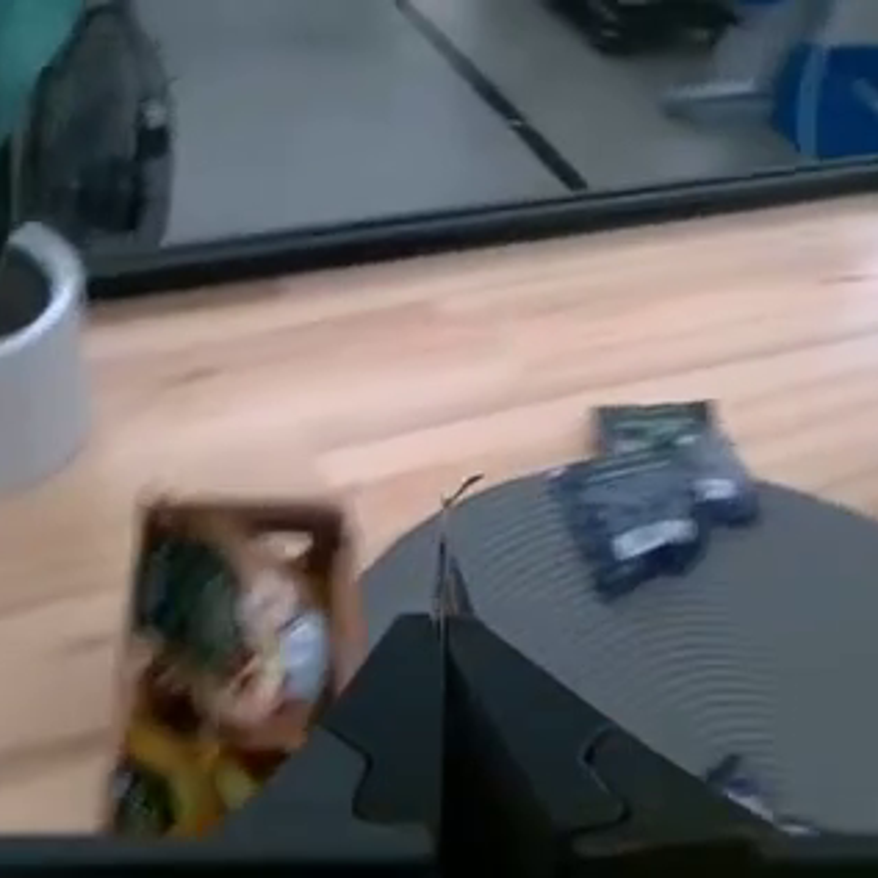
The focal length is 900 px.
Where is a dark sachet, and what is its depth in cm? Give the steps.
Pixel: (674, 430)
Opposite edges: (622, 407), (758, 493)
Size in pixels = √((758 − 622)² + (493 − 407)²) = 161 px
Real size ≈ 7.7 cm
Distance from the camera = focal length × real size / size in pixels = 900 × 7.7 / 161 = 43.0 cm
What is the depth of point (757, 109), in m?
2.892
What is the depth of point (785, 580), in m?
0.404
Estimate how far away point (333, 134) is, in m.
2.506
